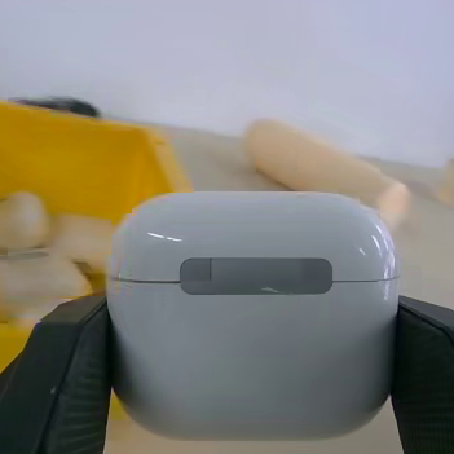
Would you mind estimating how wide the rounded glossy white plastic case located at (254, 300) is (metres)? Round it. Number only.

0.05

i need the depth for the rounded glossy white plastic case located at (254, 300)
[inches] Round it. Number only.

3

